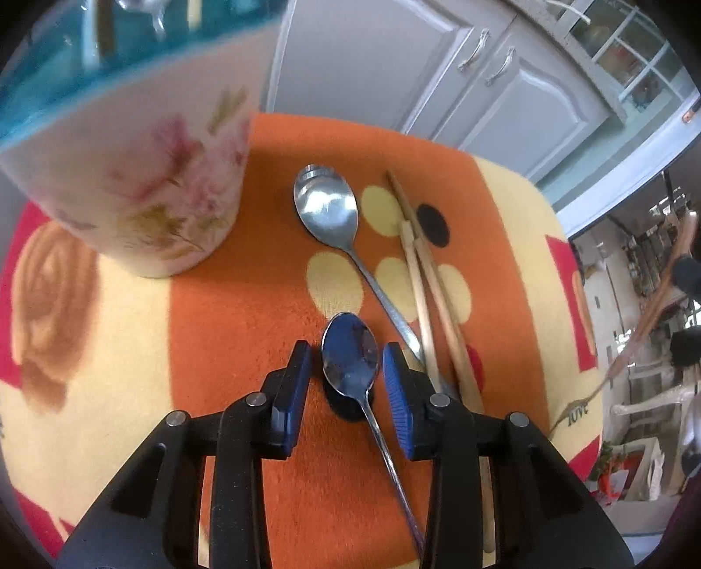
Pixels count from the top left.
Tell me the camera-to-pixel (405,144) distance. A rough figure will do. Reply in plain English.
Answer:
Approximately 22 cm.
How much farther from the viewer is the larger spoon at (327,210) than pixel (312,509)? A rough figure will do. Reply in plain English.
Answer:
The larger spoon at (327,210) sits 5 cm further back.
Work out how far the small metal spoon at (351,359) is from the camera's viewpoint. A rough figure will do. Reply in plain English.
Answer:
The depth is 12 cm.
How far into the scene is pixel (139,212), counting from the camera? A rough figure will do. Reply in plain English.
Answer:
It's 6 cm away.
